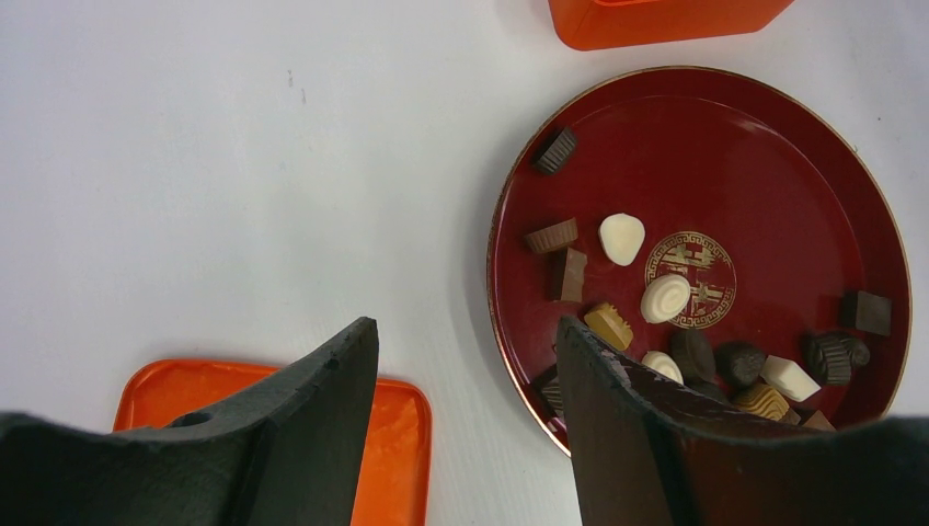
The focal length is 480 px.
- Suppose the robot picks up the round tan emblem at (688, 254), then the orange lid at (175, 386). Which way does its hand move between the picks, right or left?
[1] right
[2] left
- [2] left
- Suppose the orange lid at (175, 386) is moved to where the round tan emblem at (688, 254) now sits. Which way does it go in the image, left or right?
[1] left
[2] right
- [2] right
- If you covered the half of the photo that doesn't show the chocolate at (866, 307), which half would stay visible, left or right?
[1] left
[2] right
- [2] right
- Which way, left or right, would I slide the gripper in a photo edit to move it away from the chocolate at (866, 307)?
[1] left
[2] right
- [1] left
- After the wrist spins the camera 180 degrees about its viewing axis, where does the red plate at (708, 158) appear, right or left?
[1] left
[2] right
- [1] left
